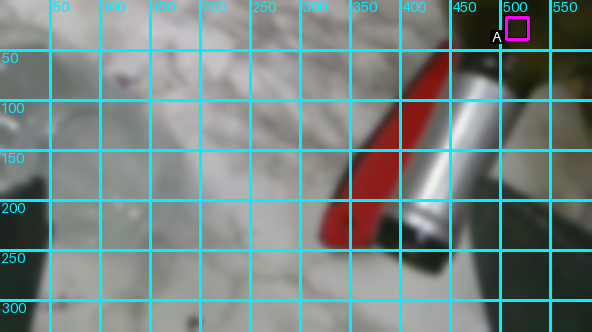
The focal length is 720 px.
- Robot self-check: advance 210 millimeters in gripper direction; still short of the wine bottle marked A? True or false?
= False
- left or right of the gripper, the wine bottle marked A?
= right
